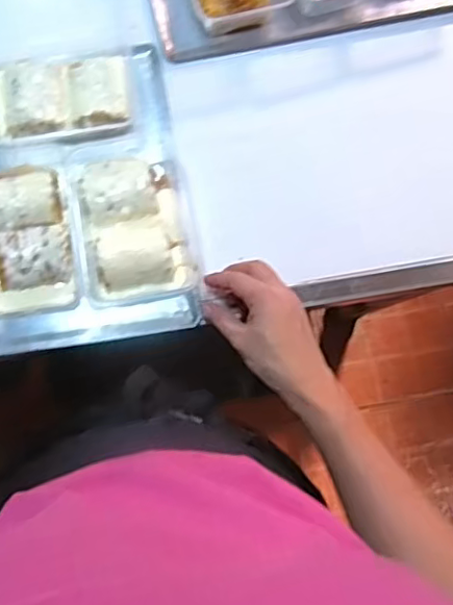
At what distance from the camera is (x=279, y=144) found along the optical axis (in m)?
0.738

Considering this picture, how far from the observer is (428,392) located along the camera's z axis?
1551 millimetres

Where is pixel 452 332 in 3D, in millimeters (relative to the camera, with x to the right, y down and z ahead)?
(531, 60, 1555)

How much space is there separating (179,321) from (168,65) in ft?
0.971

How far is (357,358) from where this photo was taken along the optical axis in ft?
4.869

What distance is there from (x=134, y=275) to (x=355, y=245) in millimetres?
299

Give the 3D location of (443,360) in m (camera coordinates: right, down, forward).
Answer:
(0.507, 0.126, 1.561)

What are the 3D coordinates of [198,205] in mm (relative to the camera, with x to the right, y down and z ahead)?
(-35, -121, 748)

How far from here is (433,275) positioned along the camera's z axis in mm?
719

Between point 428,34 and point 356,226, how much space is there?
24.3cm

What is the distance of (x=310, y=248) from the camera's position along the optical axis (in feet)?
2.525

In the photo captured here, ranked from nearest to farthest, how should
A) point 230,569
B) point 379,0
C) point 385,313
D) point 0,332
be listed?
point 230,569, point 0,332, point 379,0, point 385,313

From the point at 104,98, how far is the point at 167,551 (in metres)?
0.475

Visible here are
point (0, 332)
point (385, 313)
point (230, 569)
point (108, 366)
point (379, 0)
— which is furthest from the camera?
point (385, 313)

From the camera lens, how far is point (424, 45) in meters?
0.719

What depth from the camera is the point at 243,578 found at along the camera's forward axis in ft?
0.950

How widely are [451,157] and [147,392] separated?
1.490ft

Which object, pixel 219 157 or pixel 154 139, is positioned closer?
pixel 154 139

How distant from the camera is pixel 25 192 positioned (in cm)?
60.3

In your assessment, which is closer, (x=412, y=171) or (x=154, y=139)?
(x=154, y=139)

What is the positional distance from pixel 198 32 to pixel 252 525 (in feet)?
1.791

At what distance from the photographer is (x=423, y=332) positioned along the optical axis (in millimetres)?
1531

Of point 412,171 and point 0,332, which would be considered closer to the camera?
point 0,332
